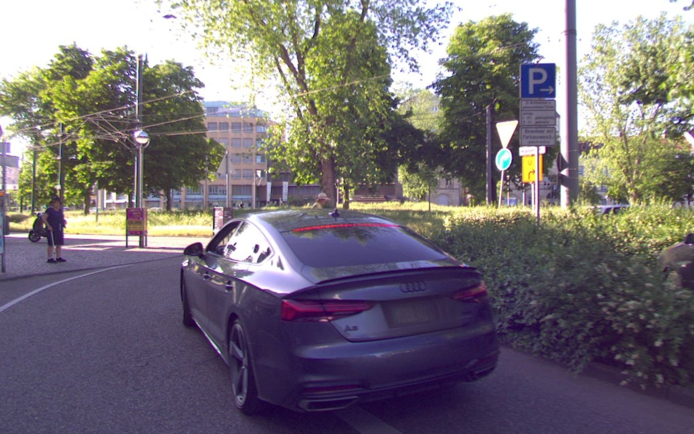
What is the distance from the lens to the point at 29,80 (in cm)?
4858

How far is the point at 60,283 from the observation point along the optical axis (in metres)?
9.48

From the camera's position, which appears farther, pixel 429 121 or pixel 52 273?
pixel 429 121

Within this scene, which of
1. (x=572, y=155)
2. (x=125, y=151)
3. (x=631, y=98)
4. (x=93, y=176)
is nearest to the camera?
(x=572, y=155)

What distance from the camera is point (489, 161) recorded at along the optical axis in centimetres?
3345

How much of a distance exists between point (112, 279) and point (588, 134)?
181 ft

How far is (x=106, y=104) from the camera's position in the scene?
1423 inches

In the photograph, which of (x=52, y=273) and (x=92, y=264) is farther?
(x=92, y=264)

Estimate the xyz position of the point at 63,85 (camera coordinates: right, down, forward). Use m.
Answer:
(-20.73, -9.41, 37.12)

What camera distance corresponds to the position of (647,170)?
5410cm

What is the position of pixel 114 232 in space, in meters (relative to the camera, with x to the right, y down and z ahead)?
(-12.50, 0.78, 27.57)

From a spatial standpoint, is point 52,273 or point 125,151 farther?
point 125,151

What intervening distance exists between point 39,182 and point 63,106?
751 inches

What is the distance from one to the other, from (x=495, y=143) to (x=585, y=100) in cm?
2852

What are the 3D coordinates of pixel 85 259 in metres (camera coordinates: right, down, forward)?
(-6.96, 1.09, 13.69)

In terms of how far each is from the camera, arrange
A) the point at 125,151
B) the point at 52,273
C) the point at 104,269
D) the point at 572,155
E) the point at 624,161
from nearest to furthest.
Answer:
the point at 52,273 < the point at 104,269 < the point at 572,155 < the point at 125,151 < the point at 624,161

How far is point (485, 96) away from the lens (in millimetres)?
32796

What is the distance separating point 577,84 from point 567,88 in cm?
373

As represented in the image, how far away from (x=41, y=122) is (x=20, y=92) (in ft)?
10.1

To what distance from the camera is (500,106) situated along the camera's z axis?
36.4 meters

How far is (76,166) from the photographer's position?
45369 millimetres

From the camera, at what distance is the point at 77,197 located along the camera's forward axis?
150 ft

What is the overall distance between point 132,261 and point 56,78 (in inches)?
1507
